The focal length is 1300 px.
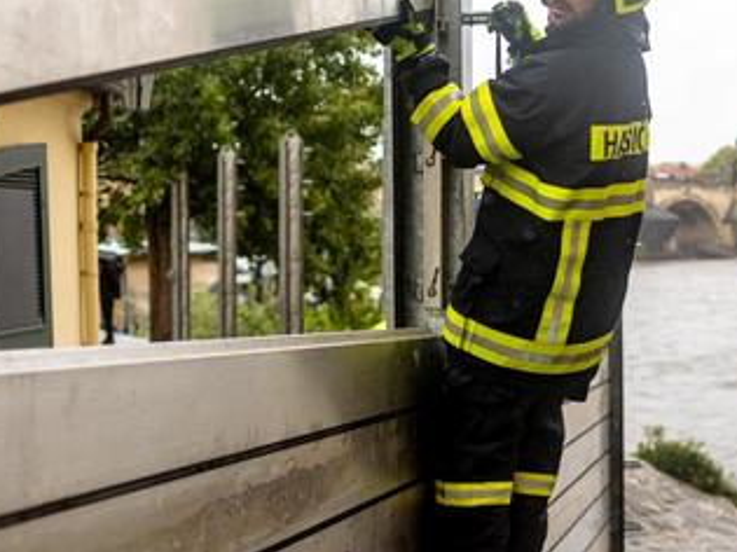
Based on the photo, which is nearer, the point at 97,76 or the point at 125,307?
the point at 97,76

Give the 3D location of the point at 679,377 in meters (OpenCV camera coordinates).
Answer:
(7.30, 2.39, 30.21)

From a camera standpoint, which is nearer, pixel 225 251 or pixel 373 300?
pixel 225 251

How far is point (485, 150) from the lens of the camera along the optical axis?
2.31 metres

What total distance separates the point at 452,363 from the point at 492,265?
0.20 metres

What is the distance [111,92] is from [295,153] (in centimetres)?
154

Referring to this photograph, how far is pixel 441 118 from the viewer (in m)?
2.35

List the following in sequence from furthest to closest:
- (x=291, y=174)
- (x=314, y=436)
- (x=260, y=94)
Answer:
(x=260, y=94), (x=291, y=174), (x=314, y=436)

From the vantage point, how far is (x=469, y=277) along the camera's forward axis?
7.84 feet

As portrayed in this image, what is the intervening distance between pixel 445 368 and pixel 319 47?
15.7 metres

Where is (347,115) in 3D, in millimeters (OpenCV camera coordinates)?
(-279, -2147, 17371)

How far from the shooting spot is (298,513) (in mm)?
1847

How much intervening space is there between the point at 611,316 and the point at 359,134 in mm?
15652

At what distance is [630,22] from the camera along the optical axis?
2.54 meters

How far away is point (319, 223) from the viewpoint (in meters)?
17.9

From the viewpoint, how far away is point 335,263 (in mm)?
18158

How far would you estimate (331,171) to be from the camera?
17676mm

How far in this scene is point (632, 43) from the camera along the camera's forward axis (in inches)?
99.6

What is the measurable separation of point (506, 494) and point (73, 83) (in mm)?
1422

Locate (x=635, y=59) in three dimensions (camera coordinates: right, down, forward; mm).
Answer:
(530, -430, 2538)

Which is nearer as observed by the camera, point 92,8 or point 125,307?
point 92,8

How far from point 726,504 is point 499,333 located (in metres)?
9.82

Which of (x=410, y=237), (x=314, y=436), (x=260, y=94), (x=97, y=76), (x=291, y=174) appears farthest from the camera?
(x=260, y=94)
